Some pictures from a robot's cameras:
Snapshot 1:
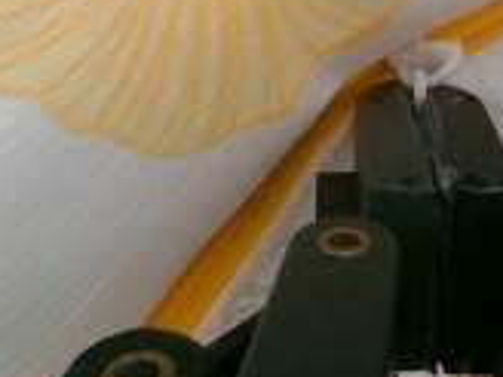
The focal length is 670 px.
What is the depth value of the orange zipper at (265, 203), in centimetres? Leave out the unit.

11.7

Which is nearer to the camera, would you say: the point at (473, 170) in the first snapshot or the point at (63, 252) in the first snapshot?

point at (473, 170) in the first snapshot

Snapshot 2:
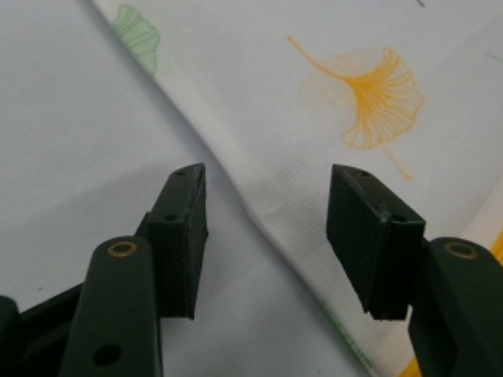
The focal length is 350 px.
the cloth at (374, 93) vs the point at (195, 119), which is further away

cloth at (374, 93)

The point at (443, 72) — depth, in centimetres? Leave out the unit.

16.5

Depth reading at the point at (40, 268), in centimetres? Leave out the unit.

9.7

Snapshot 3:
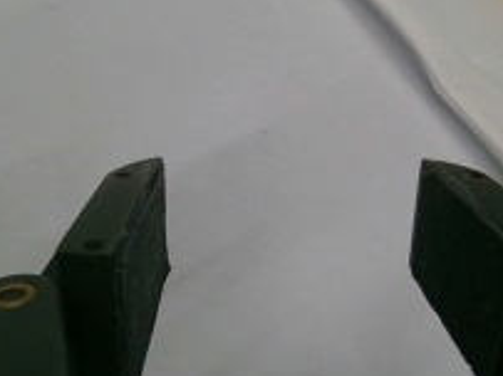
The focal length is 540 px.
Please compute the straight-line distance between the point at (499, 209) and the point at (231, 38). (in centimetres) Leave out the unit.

12.7

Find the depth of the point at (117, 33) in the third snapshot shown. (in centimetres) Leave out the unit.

18.1

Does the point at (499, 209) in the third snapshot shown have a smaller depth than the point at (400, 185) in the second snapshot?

yes

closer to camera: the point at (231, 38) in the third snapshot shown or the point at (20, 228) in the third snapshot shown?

point at (20, 228) in the third snapshot shown

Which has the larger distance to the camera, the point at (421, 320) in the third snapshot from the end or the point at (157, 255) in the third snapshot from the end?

point at (157, 255) in the third snapshot from the end

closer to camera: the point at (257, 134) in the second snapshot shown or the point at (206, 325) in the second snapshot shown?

point at (206, 325) in the second snapshot shown

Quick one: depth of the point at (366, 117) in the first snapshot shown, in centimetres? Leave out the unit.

10.1

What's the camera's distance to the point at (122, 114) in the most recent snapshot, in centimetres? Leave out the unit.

17.1

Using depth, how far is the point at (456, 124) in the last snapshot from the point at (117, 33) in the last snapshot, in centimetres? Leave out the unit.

12.3

